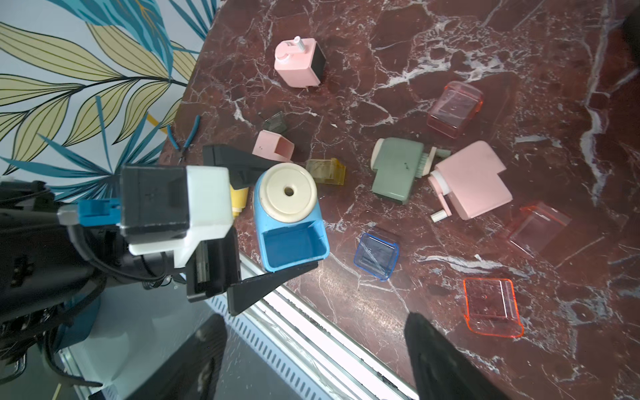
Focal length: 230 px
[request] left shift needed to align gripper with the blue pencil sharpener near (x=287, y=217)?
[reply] yep
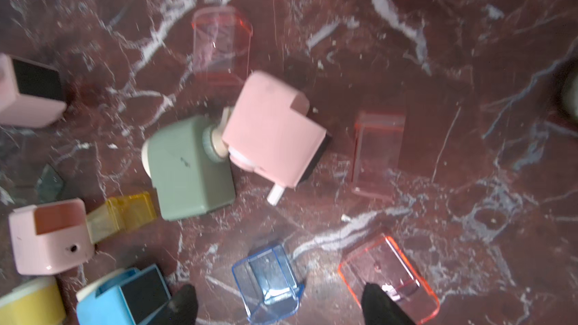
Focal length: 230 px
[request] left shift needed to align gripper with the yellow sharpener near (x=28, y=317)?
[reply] yep
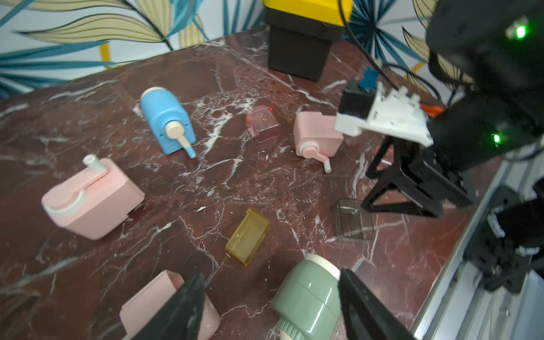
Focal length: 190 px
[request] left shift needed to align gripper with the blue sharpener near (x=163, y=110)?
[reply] yep
